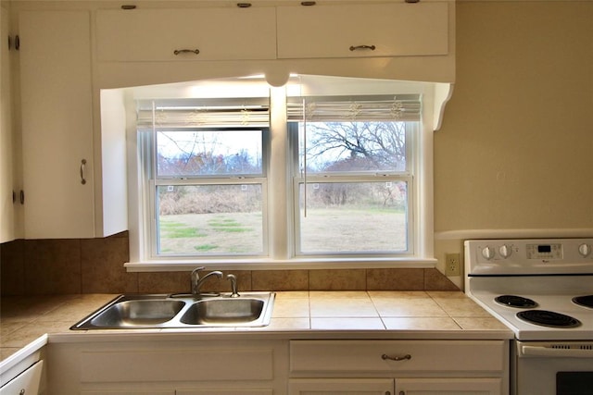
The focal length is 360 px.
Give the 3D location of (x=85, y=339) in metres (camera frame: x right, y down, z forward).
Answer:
(-0.84, 0.57, 1.42)

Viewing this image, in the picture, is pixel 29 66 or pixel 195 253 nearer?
pixel 29 66

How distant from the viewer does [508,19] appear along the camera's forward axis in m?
1.87

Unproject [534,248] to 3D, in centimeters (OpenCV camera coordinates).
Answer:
(123, 26, 186)

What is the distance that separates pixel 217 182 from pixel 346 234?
782 millimetres

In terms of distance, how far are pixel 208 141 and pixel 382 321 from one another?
1.31 meters

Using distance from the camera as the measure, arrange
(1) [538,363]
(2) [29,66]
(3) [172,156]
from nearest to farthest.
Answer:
(1) [538,363] < (2) [29,66] < (3) [172,156]

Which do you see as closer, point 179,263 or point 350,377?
point 350,377

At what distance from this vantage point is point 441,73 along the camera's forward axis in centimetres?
162

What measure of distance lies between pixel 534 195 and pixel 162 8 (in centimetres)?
207

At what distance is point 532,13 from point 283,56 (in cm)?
134

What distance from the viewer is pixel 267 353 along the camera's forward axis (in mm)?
1437

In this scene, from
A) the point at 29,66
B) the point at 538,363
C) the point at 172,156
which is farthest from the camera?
the point at 172,156

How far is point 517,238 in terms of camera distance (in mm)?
1897

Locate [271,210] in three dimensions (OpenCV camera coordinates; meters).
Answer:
(-0.14, 0.07, 1.97)

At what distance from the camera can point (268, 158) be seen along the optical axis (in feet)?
6.61

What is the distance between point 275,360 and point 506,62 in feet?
6.10

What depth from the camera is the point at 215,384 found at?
144 cm

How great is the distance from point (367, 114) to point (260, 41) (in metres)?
0.66

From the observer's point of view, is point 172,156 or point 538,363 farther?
point 172,156

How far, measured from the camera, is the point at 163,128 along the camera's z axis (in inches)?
76.6

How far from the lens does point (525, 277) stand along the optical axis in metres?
1.84

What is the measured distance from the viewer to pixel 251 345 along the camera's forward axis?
1.44 metres
